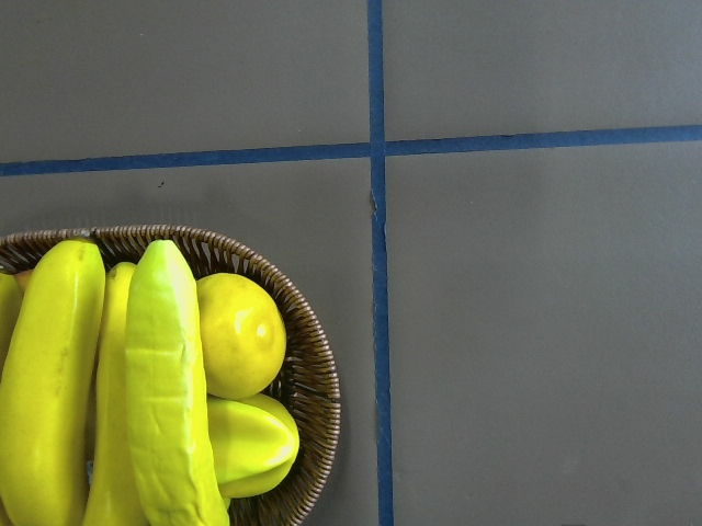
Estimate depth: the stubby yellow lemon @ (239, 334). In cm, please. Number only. 29
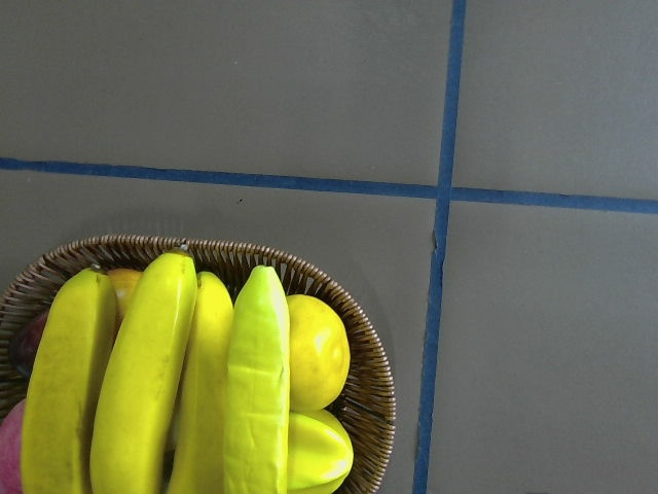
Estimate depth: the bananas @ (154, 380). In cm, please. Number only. 27
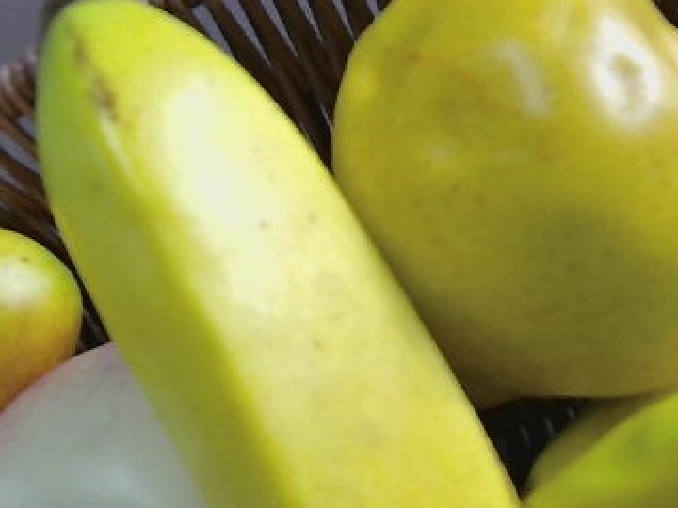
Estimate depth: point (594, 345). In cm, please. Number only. 12
